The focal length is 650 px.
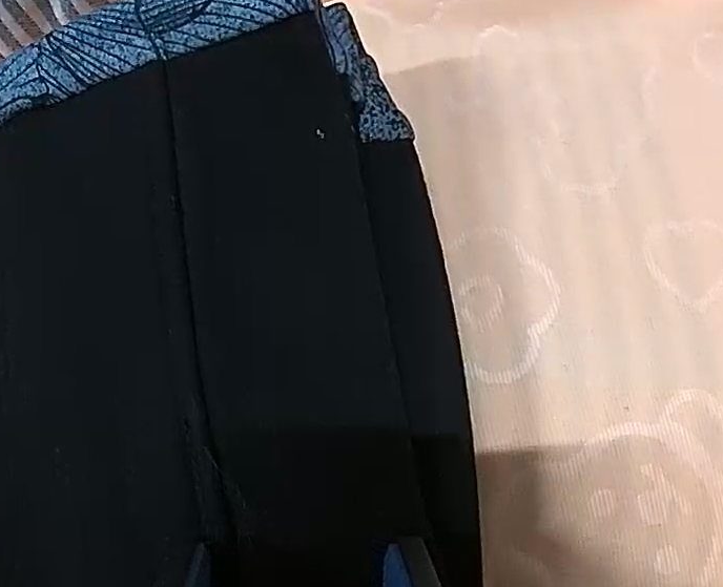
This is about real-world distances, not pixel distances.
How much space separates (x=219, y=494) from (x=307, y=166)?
0.240 ft

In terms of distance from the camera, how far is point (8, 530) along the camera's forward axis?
0.417 ft

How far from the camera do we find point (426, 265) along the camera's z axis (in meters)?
0.148

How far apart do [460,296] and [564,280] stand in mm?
31

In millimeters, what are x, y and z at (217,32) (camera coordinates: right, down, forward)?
(-35, -69, 156)

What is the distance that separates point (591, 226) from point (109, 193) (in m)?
0.136

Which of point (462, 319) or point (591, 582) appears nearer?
point (591, 582)

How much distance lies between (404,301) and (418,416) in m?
0.026

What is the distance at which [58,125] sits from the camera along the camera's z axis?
0.160 metres

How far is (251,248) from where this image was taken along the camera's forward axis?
13.6 cm

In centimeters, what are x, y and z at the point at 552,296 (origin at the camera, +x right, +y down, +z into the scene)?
(5.5, 0.0, 18.2)

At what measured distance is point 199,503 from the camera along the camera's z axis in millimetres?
117

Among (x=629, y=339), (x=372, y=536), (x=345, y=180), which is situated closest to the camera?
(x=372, y=536)

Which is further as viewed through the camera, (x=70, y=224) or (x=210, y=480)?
(x=70, y=224)

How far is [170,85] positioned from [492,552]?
14.4cm

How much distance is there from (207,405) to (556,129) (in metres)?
0.149

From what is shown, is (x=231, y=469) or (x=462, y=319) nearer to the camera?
(x=231, y=469)

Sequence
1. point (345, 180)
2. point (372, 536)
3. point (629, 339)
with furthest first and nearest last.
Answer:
point (629, 339) > point (345, 180) > point (372, 536)

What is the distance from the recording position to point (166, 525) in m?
0.118

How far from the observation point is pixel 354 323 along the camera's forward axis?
0.129 m

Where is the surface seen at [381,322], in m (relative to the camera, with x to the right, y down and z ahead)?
(0.004, 0.006, 0.129)

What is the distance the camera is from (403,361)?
133 millimetres

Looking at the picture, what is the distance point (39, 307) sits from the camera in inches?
5.59
